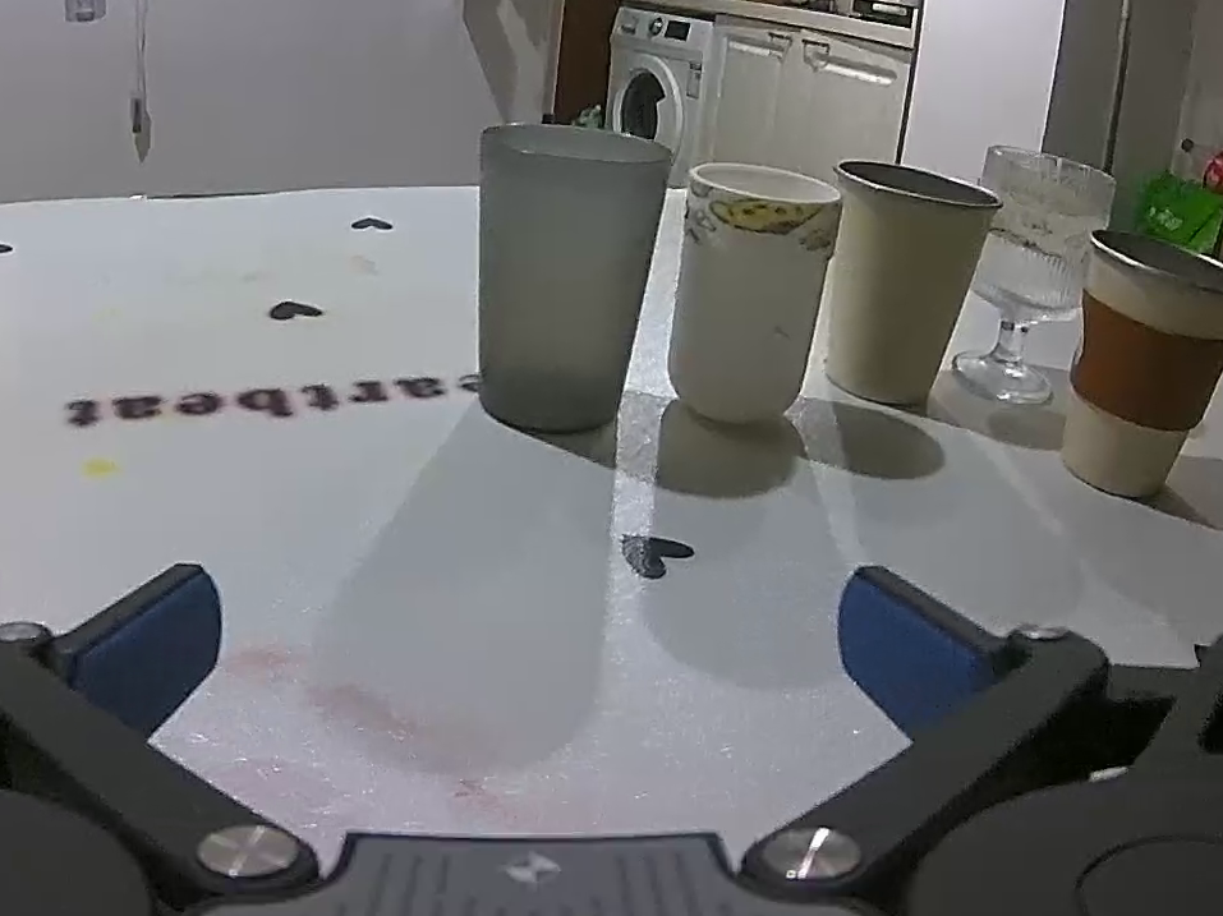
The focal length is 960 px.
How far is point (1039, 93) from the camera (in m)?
1.677
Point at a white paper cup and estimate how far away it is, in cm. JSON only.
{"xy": [762, 230], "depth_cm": 35.7}
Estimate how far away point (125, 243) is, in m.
0.555
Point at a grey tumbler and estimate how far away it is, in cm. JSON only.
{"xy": [570, 201], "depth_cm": 34.3}
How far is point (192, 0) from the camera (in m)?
1.140
